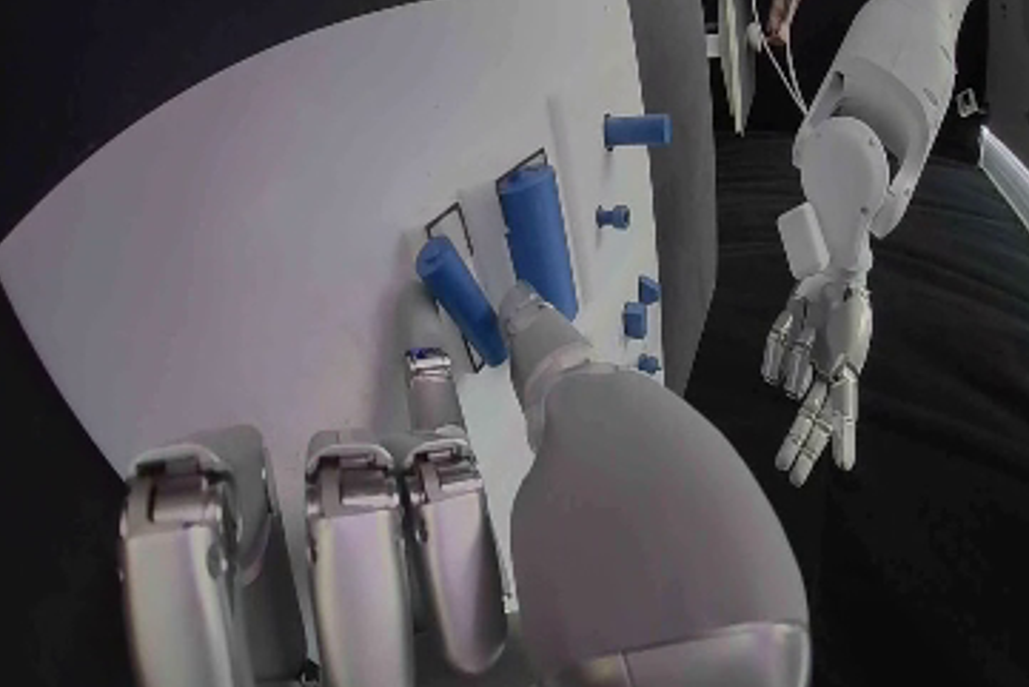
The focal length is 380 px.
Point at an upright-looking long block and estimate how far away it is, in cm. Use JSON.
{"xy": [534, 229], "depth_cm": 15.6}
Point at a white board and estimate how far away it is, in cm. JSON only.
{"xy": [272, 195], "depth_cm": 9.6}
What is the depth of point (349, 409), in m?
0.130
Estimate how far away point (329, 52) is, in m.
0.100
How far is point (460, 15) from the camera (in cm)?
13.7
